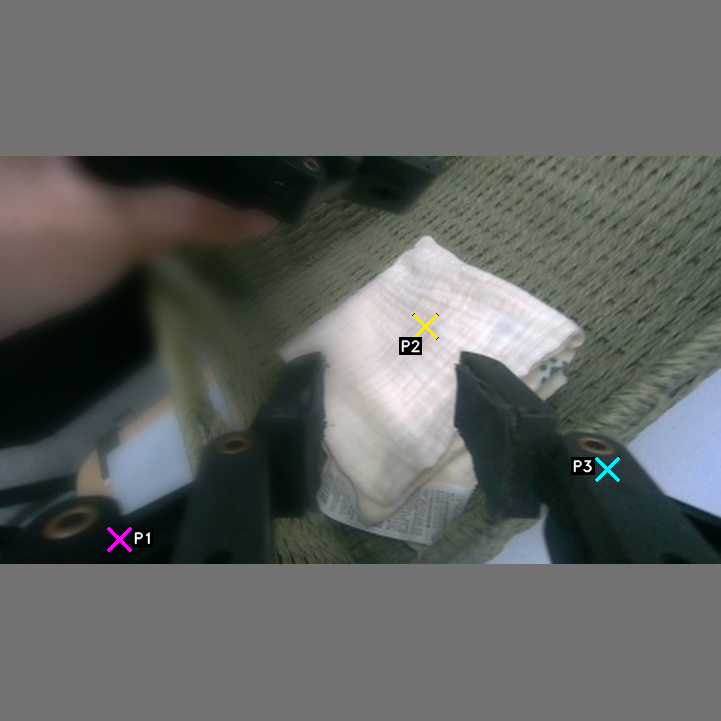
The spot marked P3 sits 6.0 cm from the camera.
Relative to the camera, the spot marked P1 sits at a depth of 5.4 cm.
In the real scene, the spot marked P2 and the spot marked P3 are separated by 17.3 cm, point to point.
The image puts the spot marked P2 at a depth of 22.9 cm.
